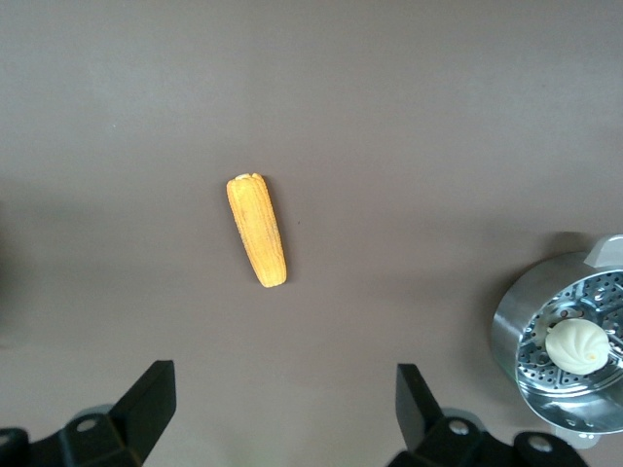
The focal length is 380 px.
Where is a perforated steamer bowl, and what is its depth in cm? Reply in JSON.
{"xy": [566, 281], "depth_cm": 46.4}
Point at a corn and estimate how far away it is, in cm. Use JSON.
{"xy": [247, 192], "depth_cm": 47.7}
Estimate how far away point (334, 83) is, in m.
0.48
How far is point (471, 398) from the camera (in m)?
0.60
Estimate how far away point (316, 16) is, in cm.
45.9
